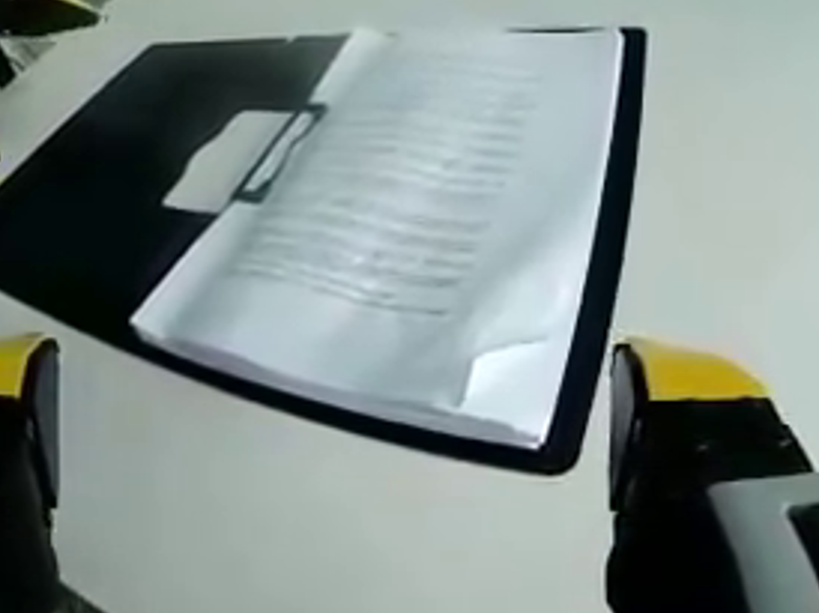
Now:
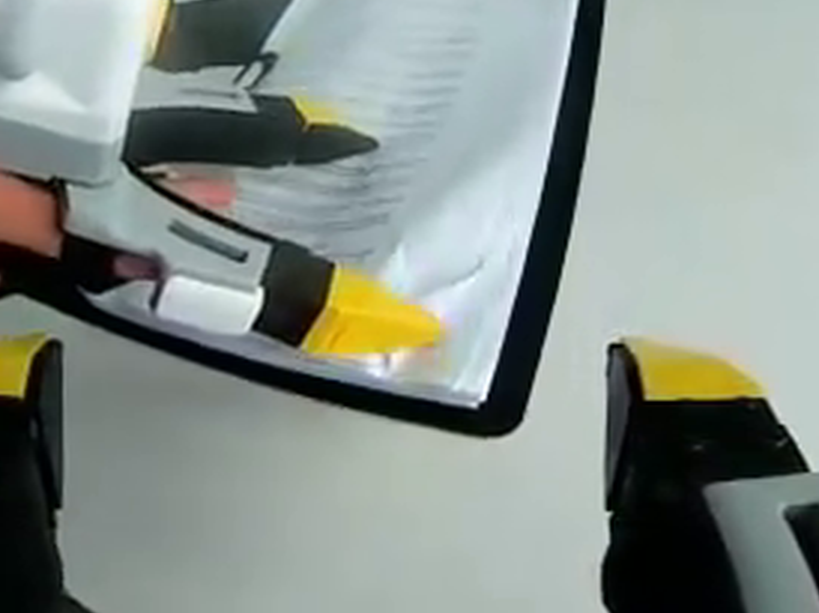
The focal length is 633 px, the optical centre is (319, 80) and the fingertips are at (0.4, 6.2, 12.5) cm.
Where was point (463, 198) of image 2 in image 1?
[532, 266]
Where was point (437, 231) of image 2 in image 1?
[509, 296]
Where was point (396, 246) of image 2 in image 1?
[468, 309]
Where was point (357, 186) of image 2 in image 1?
[418, 241]
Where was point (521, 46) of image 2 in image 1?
[573, 120]
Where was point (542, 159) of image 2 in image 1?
[591, 225]
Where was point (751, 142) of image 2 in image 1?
[775, 217]
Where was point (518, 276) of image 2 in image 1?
[572, 330]
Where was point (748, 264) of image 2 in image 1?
[772, 325]
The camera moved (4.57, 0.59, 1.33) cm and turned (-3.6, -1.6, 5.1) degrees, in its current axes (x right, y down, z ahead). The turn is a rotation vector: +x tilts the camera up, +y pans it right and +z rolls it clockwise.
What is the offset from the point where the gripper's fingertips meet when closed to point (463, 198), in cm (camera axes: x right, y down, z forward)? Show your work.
Match in image 1: (532, 266)
Lens distortion: too large to triangulate
Depth by eye: about 25.5 cm
Right of the camera: about 6.0 cm
Down from the camera: about 4.9 cm
Offset = (right, down, depth) - fingertips = (6.0, 4.9, 25.5) - (0.4, 6.2, 12.5) = (5.6, -1.3, 13.0) cm
Would closing now pinch that exact spot? no
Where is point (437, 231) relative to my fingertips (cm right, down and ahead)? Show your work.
Match in image 1: (509, 296)
Lens distortion: too large to triangulate
Depth by eye: about 24.4 cm
Right of the camera: about 4.7 cm
Down from the camera: about 6.0 cm
Offset = (right, down, depth) - fingertips = (4.7, 6.0, 24.4) - (0.4, 6.2, 12.5) = (4.3, -0.2, 11.9) cm
Would closing now pinch that exact spot? no
